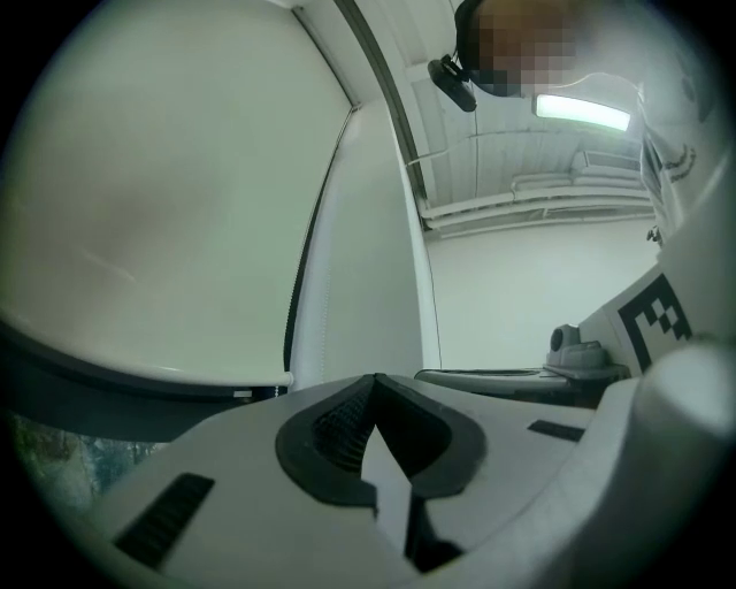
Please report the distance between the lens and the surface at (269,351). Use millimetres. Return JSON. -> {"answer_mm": 225}
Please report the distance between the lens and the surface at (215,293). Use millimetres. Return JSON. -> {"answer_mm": 166}
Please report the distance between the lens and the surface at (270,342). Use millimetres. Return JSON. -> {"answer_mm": 231}
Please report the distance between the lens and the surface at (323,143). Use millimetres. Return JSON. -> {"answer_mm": 432}
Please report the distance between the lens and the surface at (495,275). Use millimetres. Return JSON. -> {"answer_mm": 1508}
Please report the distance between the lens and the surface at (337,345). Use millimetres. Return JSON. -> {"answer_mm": 264}
